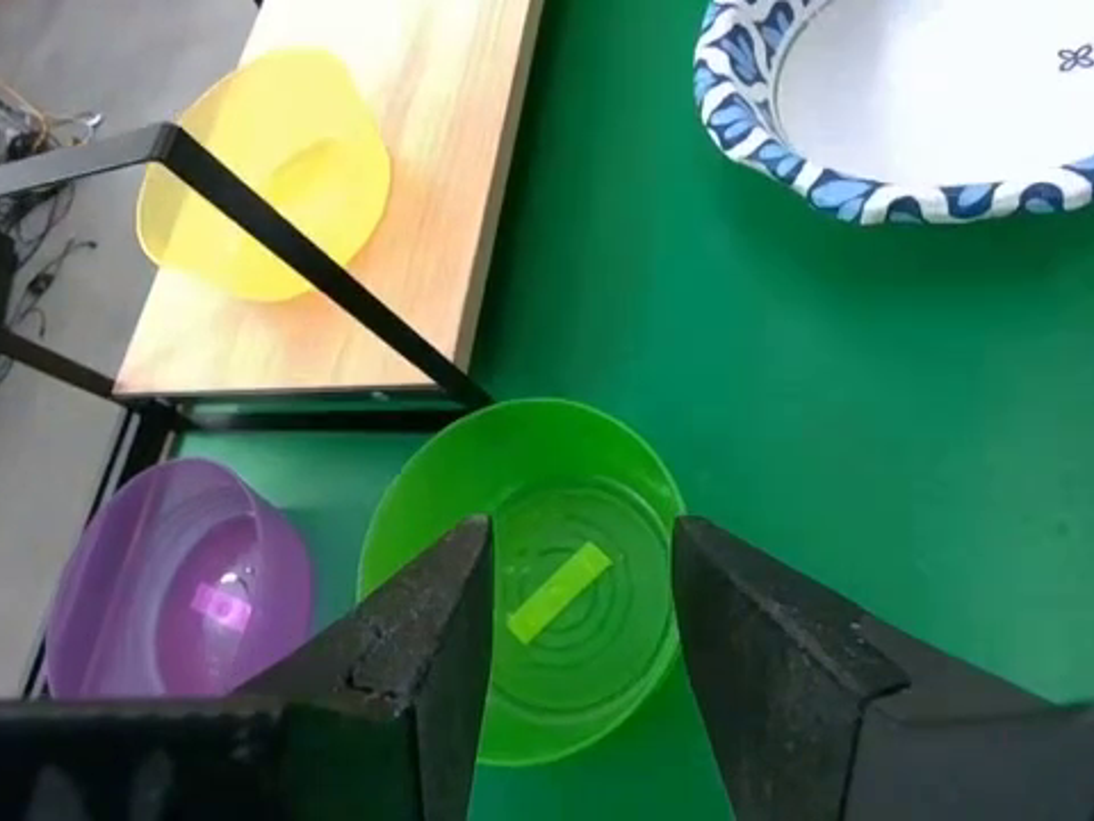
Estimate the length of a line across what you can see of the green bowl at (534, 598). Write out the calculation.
Actual size ≈ 11.8 cm
Edges: (440, 434), (639, 704)
Size in pixels = √((639 − 440)² + (704 − 434)²) = 335 px
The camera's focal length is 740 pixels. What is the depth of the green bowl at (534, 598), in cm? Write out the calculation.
Distance from the camera = focal length × actual size / size in pixels = 740 × 11.8 / 335 = 26.1 cm
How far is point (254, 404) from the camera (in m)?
0.355
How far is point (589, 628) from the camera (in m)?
0.266
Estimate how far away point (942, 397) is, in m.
0.247
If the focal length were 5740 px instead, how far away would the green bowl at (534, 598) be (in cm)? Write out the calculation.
Distance from the camera = focal length × actual size / size in pixels = 5740 × 11.8 / 335 = 202.2 cm
